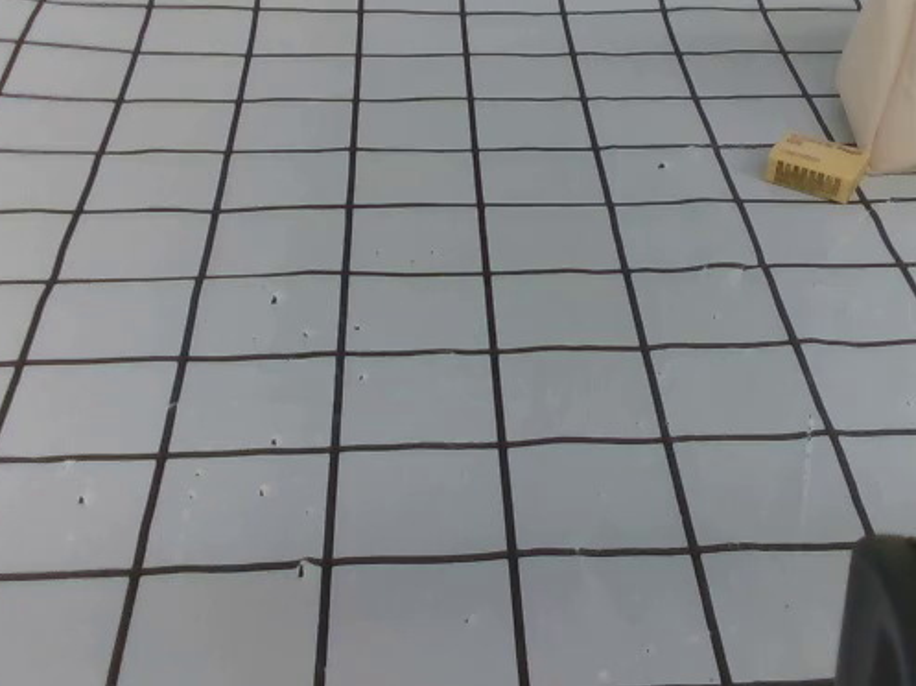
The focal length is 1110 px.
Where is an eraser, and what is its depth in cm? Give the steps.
Location: (817, 170)
Edges: (770, 158), (861, 178)
Apparent size = sqrt((861 - 770)^2 + (178 - 158)^2) = 93 px
True size ≈ 3.6 cm
Depth = focal length * true size / apparent size = 1110 * 3.6 / 93 = 43.0 cm
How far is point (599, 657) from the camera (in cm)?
28.2
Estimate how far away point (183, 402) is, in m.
0.346
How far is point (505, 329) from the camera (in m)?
0.375
